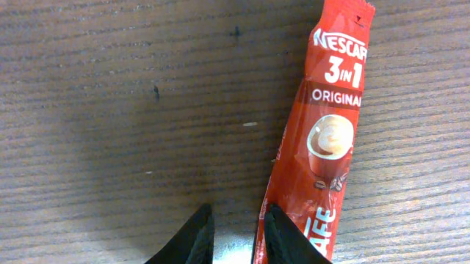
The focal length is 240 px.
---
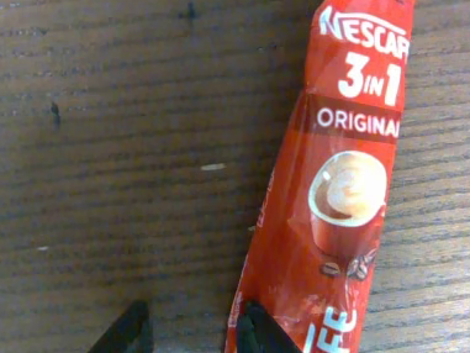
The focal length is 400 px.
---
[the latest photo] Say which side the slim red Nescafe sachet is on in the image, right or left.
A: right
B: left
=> A
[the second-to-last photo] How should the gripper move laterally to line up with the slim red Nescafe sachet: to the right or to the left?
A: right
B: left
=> A
